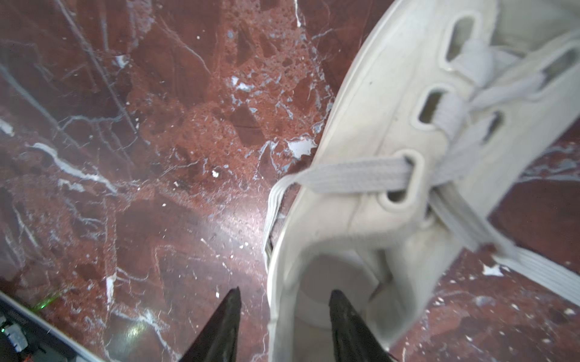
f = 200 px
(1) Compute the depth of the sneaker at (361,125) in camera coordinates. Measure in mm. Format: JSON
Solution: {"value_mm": 102}
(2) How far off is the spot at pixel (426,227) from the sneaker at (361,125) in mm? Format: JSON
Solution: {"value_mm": 52}
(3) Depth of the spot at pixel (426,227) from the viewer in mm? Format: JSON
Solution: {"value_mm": 74}
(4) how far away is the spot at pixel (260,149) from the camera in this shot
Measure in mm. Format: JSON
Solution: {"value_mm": 165}
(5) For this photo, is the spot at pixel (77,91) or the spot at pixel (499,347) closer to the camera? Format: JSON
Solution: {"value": "spot at pixel (499,347)"}
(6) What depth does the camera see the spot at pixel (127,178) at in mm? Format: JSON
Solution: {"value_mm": 202}
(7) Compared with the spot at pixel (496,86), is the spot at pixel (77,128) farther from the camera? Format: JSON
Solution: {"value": true}
